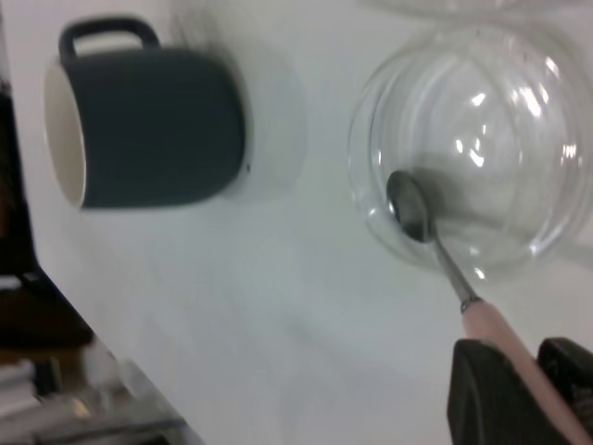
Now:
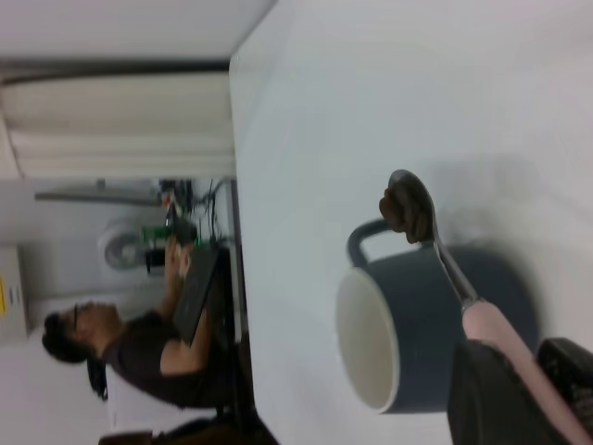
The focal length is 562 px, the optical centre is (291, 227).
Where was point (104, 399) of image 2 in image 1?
out of view
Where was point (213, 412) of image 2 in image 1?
[15, 280]
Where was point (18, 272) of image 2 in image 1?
out of view
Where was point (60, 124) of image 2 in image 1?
out of view
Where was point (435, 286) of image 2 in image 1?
[134, 76]
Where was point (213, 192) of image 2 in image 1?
out of view
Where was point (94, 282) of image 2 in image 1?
out of view
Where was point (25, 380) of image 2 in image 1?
out of view
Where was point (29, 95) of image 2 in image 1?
out of view
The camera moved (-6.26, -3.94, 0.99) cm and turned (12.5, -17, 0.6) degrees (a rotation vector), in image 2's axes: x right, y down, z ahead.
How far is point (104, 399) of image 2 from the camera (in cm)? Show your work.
Same point in image 1: out of view, so can't triangulate
Estimated depth ≈ 251.9 cm
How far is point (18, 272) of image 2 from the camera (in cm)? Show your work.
Same point in image 1: out of view, so can't triangulate
Estimated depth ≈ 250.0 cm
